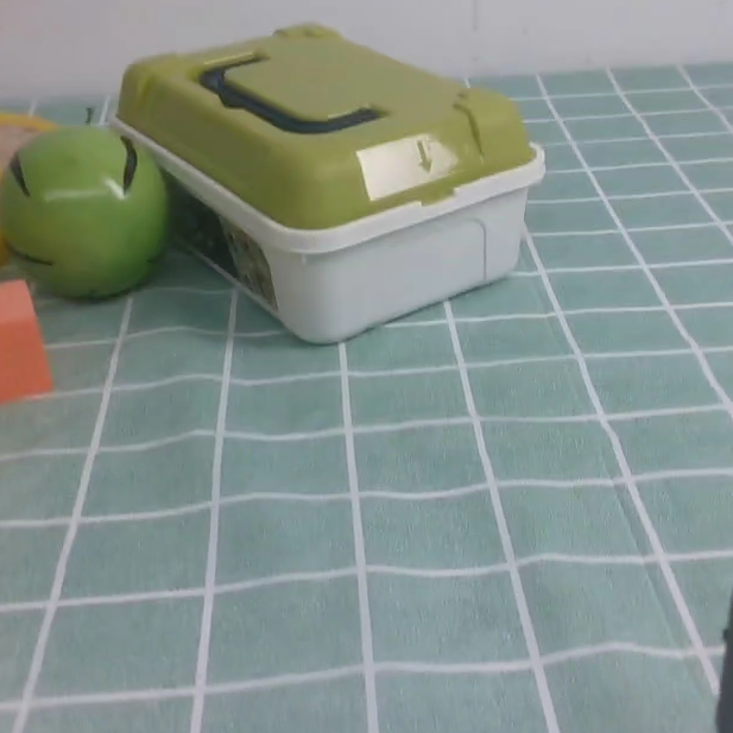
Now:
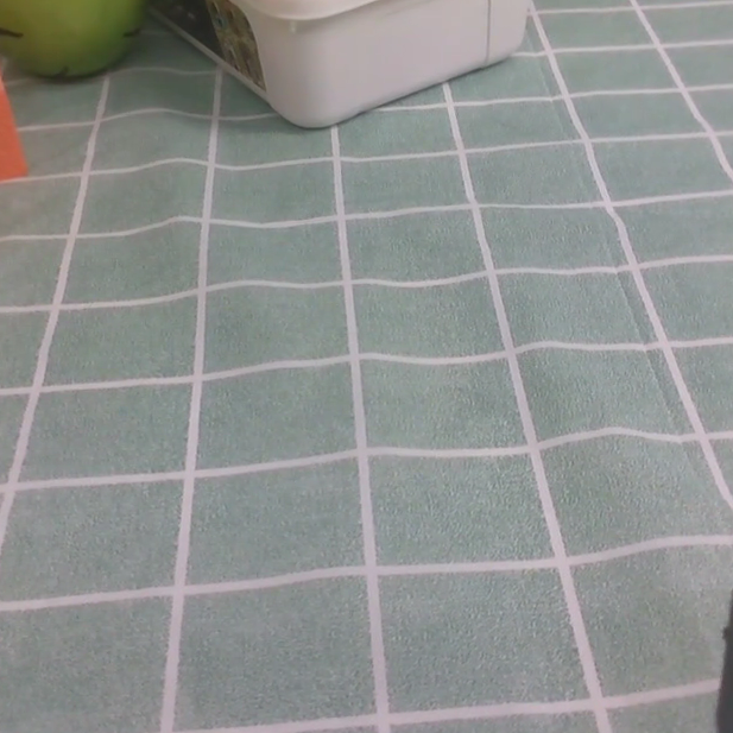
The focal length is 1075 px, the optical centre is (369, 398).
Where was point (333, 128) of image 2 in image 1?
[341, 344]
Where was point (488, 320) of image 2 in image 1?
[490, 532]
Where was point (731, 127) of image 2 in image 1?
[715, 344]
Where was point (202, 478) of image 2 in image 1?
[212, 693]
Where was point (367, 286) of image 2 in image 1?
[374, 498]
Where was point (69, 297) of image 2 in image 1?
[88, 510]
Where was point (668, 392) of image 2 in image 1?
[666, 605]
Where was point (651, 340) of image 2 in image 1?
[648, 552]
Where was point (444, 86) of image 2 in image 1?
[445, 303]
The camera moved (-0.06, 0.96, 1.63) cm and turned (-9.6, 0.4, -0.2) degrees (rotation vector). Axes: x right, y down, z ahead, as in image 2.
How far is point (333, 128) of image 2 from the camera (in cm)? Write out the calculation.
In image 1: (341, 344)
Lens distortion: small
Without the rotation = (341, 344) rotated by (9.6, -0.4, 0.2) degrees = (333, 160)
Disparity in y = 160 − 128 = 32 px
Pixels from centre = 160 − 398 = -238 px
Depth = (focal length × move down − pixels from centre × move ahead) ÷ disparity = (1075 × 0.96 − (-238) × 1.63) ÷ 32 = (1032 − (-387.94)) ÷ 32 = 1419.94 ÷ 32 = 44.4 cm
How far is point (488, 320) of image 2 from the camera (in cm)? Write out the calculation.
In image 1: (490, 532)
Lens distortion: small
Without the rotation = (490, 532) rotated by (9.6, -0.4, 0.2) degrees = (481, 352)
Disparity in y = 352 − 320 = 32 px
Pixels from centre = 352 − 398 = -46 px
Depth = (focal length × move down − pixels from centre × move ahead) ÷ disparity = (1075 × 0.96 − (-46) × 1.63) ÷ 32 = (1032 − (-74.98)) ÷ 32 = 1106.98 ÷ 32 = 34.6 cm
